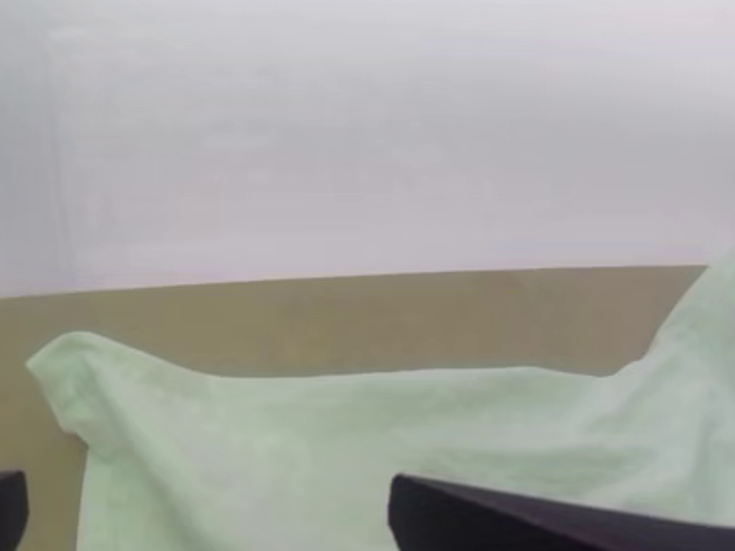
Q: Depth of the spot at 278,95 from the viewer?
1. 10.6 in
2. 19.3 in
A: 2
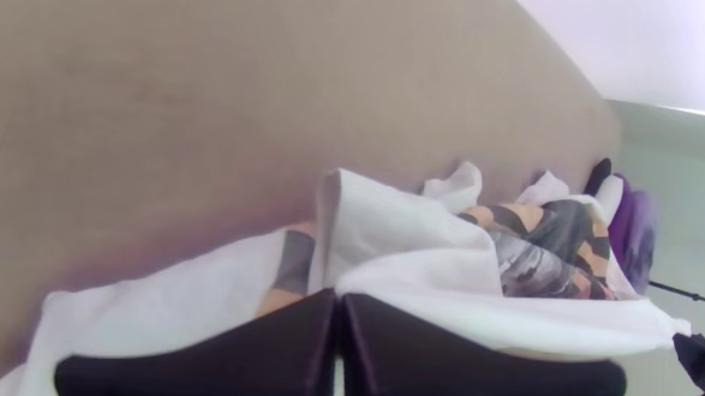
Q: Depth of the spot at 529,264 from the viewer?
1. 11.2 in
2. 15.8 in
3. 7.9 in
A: 1
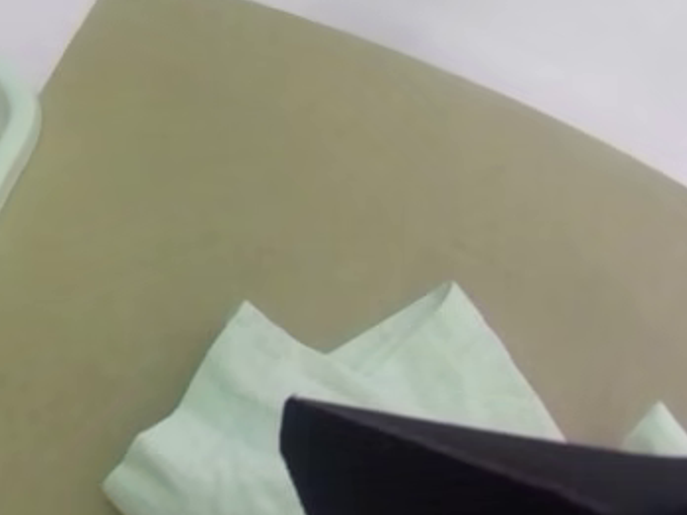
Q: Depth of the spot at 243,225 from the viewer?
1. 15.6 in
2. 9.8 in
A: 1
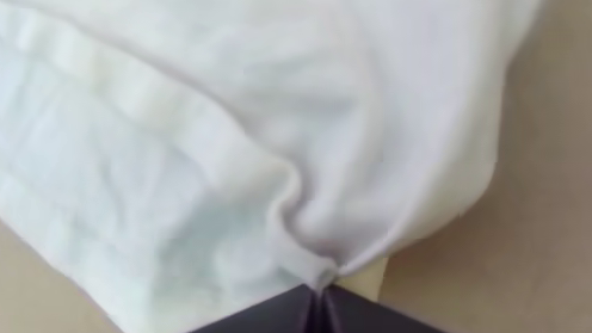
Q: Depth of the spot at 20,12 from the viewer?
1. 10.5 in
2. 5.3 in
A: 2
